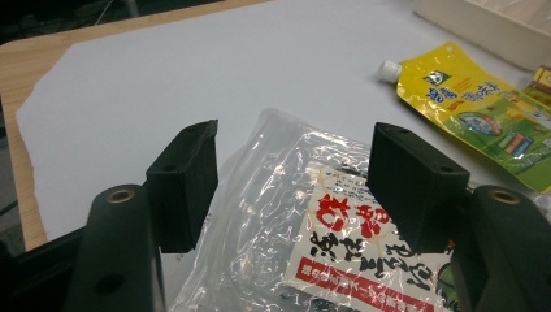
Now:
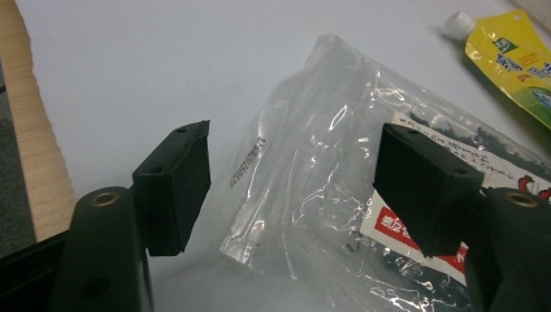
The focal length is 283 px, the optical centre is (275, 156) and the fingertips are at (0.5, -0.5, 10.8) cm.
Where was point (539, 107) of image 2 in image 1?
[468, 131]
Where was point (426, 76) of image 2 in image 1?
[362, 122]
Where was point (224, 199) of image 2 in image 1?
[173, 272]
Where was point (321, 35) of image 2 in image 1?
[263, 110]
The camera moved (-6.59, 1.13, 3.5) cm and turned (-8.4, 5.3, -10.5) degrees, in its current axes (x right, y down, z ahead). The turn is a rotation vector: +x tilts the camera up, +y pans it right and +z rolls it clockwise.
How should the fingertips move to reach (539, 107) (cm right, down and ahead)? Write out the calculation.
Same point in image 1: (468, 131)
Lens distortion: small
With the camera's turn undone = (468, 131) rotated by (8.4, -5.3, 10.5) degrees = (439, 123)
Parallax in x = 439 - 539 = -100 px
Pixels from centre = 439 - 275 = 164 px
Depth = (focal length * move right - pixels from centre * move ahead) / parallax = (283 * (-6.59) - 164 * 3.5) / (-100) = (-1864.97 - 574) / (-100) = -2438.97 / (-100) = 24.4 cm
Right of the camera ≈ 23.0 cm
Down from the camera ≈ -4.3 cm
Offset = (right, down, depth) - fingertips = (23.0, -4.3, 24.4) - (0.5, -0.5, 10.8) = (22.5, -3.8, 13.6) cm
Would the fingertips close on that exact spot? no
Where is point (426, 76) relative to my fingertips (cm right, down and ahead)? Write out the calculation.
Same point in image 1: (362, 122)
Lens distortion: small
With the camera's turn undone = (362, 122) rotated by (8.4, -5.3, 10.5) degrees = (344, 95)
Parallax in x = 344 - 426 = -82 px
Pixels from centre = 344 - 275 = 69 px
Depth = (focal length * move right - pixels from centre * move ahead) / parallax = (283 * (-6.59) - 69 * 3.5) / (-82) = (-1864.97 - 241.5) / (-82) = -2106.47 / (-82) = 25.7 cm
Right of the camera ≈ 13.9 cm
Down from the camera ≈ -7.3 cm
Offset = (right, down, depth) - fingertips = (13.9, -7.3, 25.7) - (0.5, -0.5, 10.8) = (13.4, -6.8, 14.9) cm
Would the fingertips close on that exact spot? no
